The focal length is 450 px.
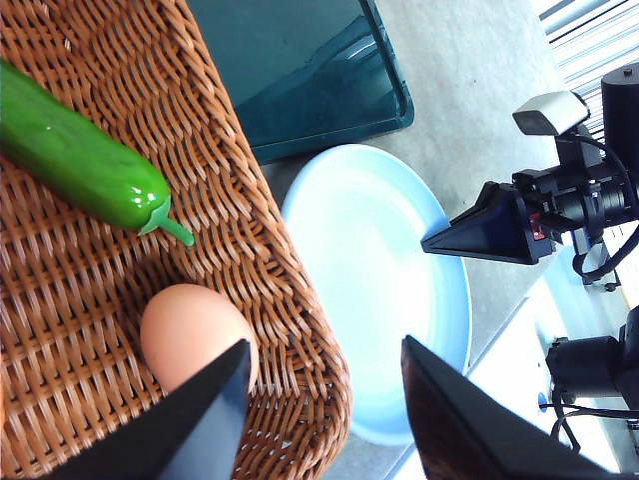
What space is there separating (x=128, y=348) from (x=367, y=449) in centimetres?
17.3

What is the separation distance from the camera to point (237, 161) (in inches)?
8.23

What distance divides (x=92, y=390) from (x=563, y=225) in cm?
31.2

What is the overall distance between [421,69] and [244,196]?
1.132ft

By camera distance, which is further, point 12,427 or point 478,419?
point 12,427

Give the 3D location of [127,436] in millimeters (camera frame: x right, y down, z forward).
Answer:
(-34, 33, 77)

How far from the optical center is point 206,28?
0.293 m

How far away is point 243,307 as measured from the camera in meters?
0.225

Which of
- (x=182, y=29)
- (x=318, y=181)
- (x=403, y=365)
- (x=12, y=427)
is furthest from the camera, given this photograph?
(x=318, y=181)

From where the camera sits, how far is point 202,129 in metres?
0.211

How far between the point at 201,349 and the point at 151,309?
29 mm

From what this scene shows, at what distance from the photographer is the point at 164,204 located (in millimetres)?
198

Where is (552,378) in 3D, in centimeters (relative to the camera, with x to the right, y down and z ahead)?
(24.0, 15.1, 49.6)

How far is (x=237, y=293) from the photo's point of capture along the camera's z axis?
8.80 inches

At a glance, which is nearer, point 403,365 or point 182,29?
point 403,365

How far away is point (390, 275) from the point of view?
362mm

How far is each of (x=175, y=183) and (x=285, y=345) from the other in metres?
0.095

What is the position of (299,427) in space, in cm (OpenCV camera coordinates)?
(-1.6, 8.7, 21.1)

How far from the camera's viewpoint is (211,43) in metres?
0.292

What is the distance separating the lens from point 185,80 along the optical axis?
0.208 m

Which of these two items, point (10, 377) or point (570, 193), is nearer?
point (10, 377)

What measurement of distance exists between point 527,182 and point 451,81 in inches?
8.67

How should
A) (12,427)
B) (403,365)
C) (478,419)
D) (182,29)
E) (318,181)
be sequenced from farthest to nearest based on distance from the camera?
(318,181) > (182,29) > (12,427) > (403,365) > (478,419)
